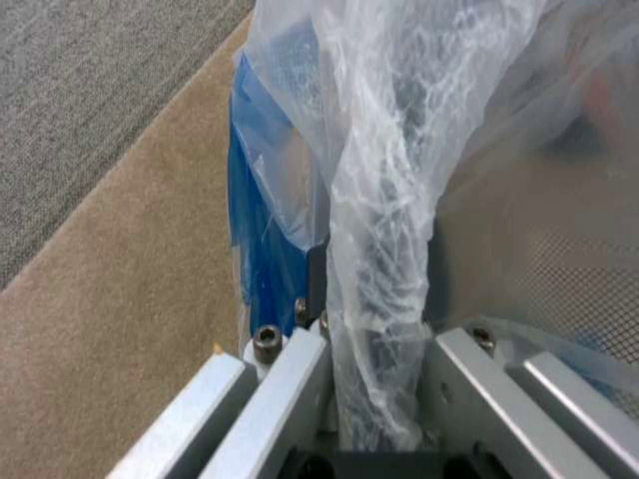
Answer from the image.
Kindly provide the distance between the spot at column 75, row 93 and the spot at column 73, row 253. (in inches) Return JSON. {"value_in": 7.8}
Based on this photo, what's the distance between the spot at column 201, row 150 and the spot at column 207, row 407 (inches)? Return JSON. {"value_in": 16.5}
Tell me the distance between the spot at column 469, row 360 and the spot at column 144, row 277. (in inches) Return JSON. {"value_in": 15.4}
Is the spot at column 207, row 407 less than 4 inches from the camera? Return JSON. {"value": true}
